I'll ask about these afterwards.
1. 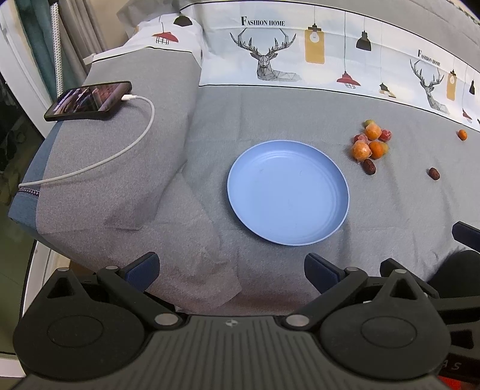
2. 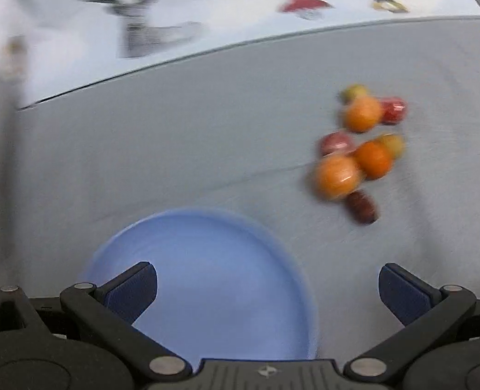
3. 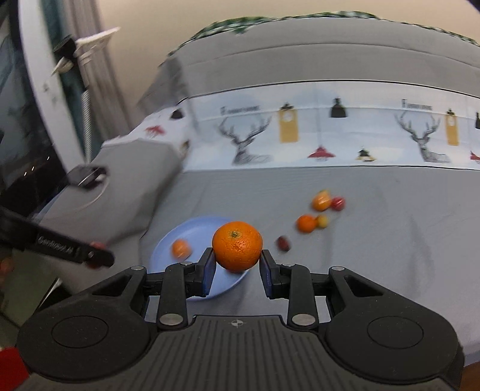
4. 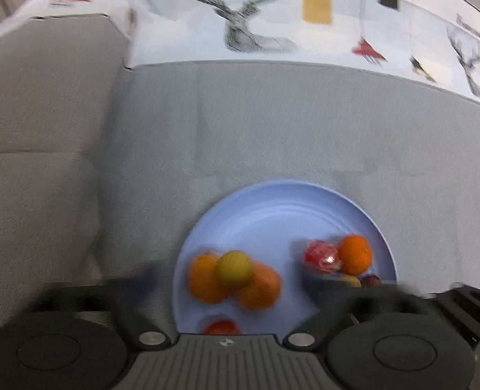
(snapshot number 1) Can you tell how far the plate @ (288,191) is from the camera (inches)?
Its depth is about 14.3 in.

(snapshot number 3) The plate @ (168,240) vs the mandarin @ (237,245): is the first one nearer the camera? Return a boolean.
false

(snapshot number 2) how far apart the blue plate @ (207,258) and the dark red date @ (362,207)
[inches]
5.8 in or so.

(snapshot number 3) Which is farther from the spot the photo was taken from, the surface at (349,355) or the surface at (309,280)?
Looks like the surface at (309,280).

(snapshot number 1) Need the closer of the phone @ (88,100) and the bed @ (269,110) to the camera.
The phone sits closer.

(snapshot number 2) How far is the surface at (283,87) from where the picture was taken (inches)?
15.8 in or so.

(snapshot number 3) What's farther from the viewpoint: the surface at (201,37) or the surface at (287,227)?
The surface at (201,37) is further.

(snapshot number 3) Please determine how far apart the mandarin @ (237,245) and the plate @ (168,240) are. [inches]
approx 14.0 in

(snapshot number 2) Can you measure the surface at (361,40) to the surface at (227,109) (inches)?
~8.8 in

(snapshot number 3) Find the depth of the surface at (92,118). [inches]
Roughly 31.9 in.

